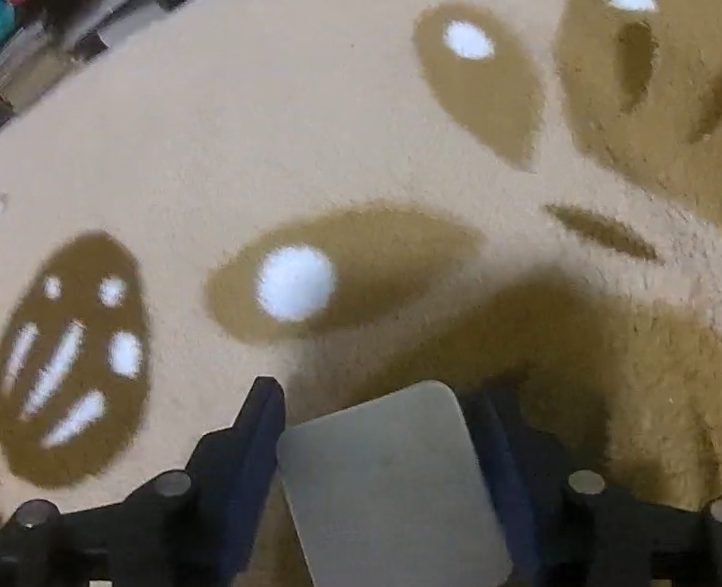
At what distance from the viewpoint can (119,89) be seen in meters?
0.259

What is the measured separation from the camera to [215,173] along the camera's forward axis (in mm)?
191

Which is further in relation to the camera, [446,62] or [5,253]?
[5,253]

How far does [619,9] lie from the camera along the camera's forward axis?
15.6 cm

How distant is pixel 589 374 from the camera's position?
118 millimetres

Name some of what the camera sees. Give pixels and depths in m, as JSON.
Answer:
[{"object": "carpet", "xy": [659, 293], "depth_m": 0.119}, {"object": "grey square plug adapter", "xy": [389, 500], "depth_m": 0.101}]

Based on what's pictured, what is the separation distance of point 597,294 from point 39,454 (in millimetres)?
217

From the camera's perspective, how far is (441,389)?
4.25 inches

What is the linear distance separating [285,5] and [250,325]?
188mm

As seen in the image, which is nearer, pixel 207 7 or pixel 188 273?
pixel 188 273

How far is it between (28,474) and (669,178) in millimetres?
268

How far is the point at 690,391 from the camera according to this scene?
10.6cm

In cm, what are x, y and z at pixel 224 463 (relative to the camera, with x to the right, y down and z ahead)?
(-2.6, 3.2, 8.7)

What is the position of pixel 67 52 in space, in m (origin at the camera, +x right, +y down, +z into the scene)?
(-0.596, -0.467, 0.764)

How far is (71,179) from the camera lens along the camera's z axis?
231mm

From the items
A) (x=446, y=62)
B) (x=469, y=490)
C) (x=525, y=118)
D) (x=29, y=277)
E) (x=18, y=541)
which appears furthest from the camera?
(x=29, y=277)

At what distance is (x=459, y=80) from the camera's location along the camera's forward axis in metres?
0.170

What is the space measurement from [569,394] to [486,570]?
5.2 centimetres
